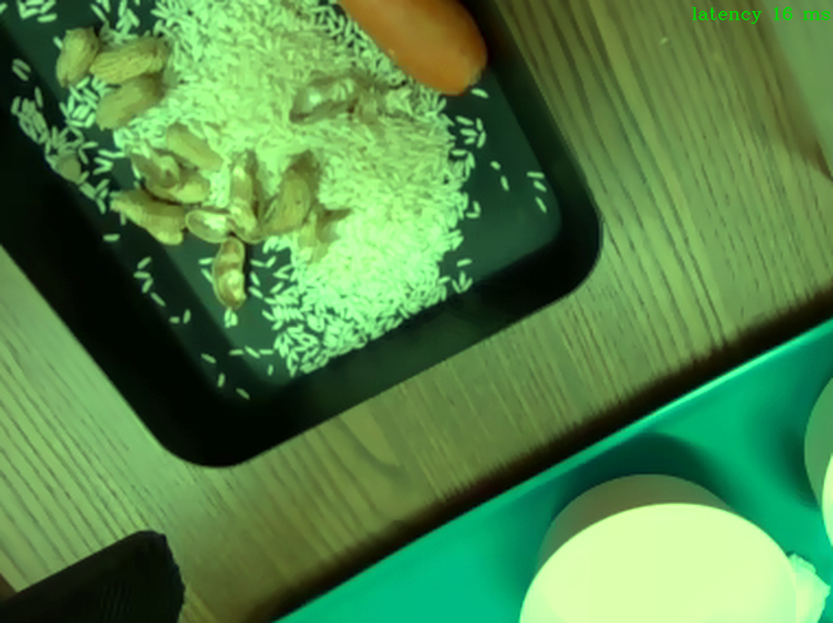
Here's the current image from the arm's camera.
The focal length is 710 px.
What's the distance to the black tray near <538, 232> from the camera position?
about 11 inches
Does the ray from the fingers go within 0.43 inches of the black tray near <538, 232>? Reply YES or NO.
NO
